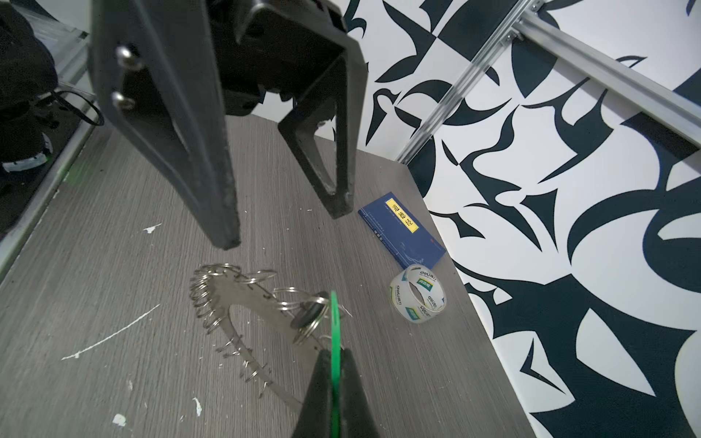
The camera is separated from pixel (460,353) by 45 cm.
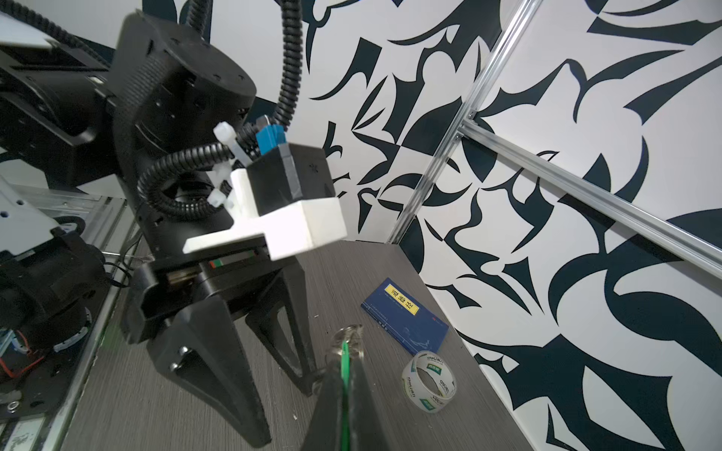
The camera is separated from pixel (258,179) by 12 cm.
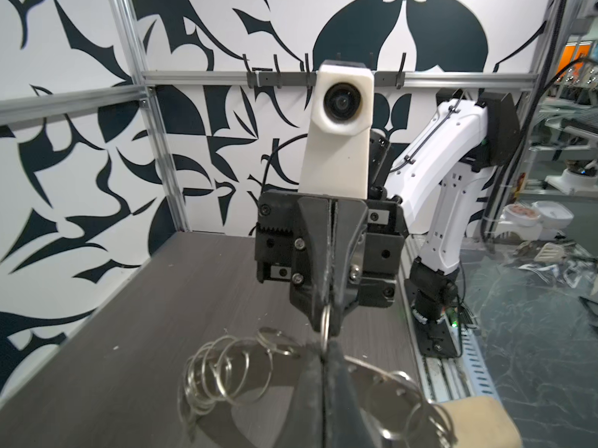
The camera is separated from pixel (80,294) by 64 cm.
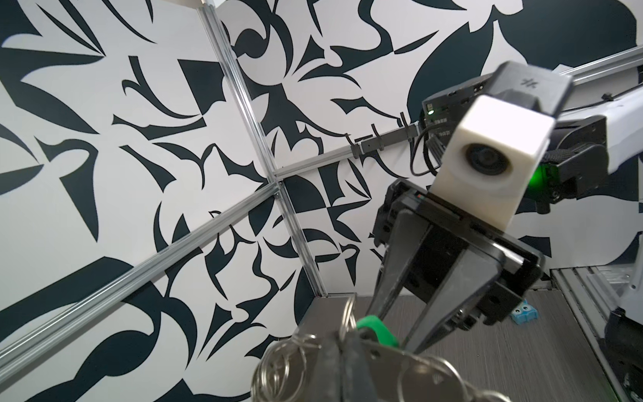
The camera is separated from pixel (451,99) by 19 cm.
